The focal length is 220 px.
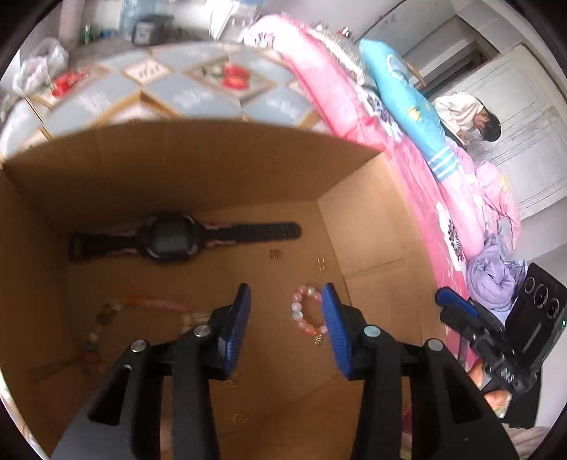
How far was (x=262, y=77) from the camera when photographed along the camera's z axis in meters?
0.323

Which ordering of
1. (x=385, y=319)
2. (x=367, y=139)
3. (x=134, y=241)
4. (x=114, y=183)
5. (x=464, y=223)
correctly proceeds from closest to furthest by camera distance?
(x=114, y=183)
(x=134, y=241)
(x=385, y=319)
(x=367, y=139)
(x=464, y=223)

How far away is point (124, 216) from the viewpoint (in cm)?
14.6

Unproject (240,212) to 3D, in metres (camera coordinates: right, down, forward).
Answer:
(-0.044, -0.027, 0.217)

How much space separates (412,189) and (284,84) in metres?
0.330

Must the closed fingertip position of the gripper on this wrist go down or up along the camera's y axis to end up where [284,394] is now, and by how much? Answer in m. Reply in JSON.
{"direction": "down", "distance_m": 0.121}

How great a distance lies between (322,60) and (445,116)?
4.137ft

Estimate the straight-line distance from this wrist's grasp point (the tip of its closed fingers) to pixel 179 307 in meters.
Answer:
0.094

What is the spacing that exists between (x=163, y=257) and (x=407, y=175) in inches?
18.19

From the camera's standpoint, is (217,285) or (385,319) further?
(385,319)

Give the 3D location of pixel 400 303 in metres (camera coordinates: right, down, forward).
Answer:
(0.123, 0.068, 0.198)

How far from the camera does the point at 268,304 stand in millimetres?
202

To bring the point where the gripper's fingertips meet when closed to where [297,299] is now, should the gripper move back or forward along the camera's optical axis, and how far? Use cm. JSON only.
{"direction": "forward", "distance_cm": 8.9}

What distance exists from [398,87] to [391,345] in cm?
72.2

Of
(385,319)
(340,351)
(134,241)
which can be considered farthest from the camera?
(385,319)

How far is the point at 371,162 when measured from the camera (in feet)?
0.647

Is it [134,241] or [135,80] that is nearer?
[134,241]

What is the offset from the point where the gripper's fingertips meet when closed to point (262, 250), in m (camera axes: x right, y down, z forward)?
(-0.021, -0.023, 0.087)

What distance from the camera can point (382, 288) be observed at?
21.6cm

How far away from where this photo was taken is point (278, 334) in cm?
19.6

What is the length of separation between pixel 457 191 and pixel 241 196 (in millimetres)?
643

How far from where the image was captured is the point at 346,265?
0.256m

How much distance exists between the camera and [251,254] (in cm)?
21.0

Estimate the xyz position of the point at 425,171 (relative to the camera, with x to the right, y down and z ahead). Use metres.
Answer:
(0.402, -0.190, 0.501)

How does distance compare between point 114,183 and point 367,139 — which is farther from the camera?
point 367,139

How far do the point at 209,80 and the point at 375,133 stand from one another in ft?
1.076

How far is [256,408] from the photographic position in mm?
159
